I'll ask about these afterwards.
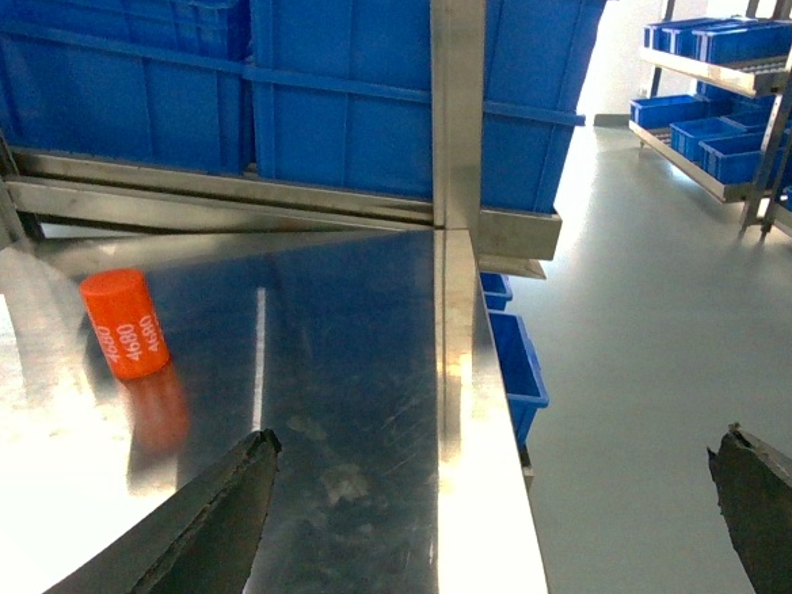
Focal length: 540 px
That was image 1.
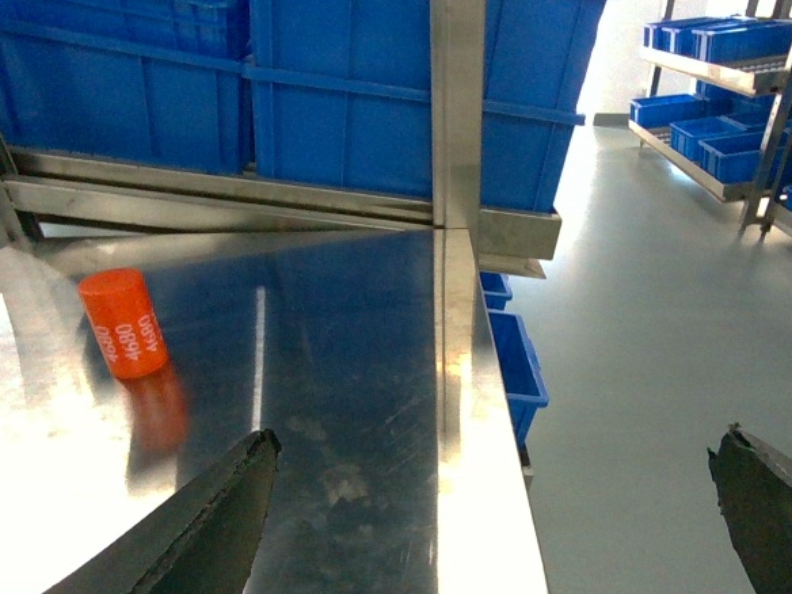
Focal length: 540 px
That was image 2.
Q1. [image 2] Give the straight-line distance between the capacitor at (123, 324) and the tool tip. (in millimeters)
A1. 432 mm in a straight line.

